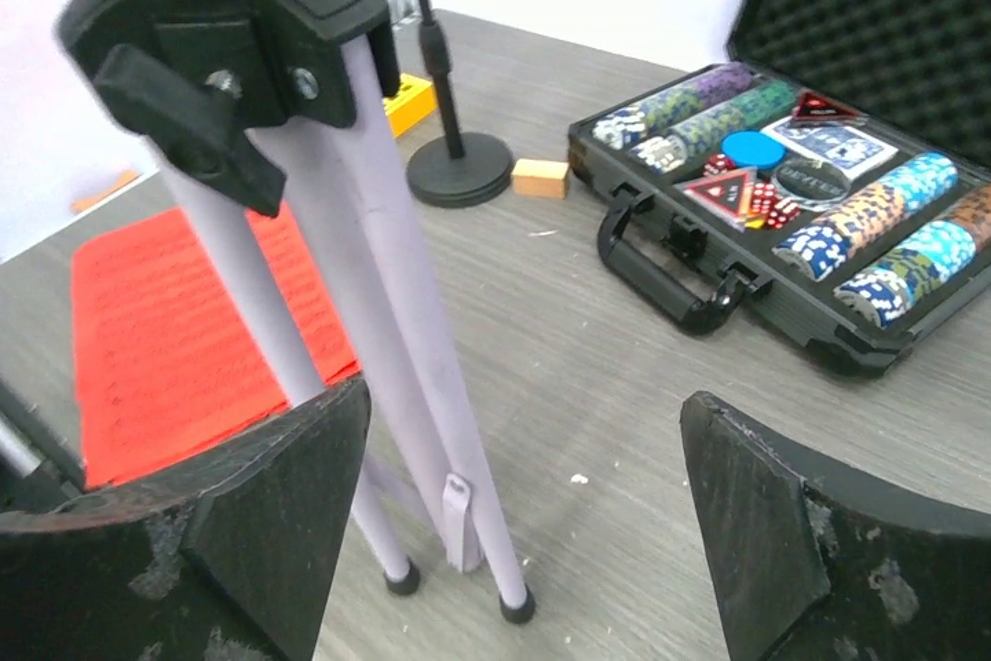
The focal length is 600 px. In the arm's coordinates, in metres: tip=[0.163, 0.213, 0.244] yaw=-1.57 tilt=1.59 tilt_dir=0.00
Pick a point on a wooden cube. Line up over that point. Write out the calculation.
Wooden cube: pixel (540, 175)
Going straight down, the gripper lands at: (568, 639)
Gap right in the image ≈ -0.011 m
Gap up in the image ≈ 0.390 m
Image right, in the arm's axes = (cos(yaw), sin(yaw)) = (cos(-1.57), sin(-1.57)) = (0.001, -1.000)
Image up, in the arm's axes = (-sin(yaw), cos(yaw)) = (1.000, 0.001)
Move = gap right · image right + gap up · image up = -0.011 · (0.001, -1.000) + 0.390 · (1.000, 0.001) = (0.390, 0.011) m
Target = tip + move = (0.163, 0.213) + (0.390, 0.011) = (0.553, 0.224) m
Distance to move = √(0.390² + 0.011²) = 0.390 m
Lined up before the move (within 0.02 m)? 0.390 ≥ 0.02, so no
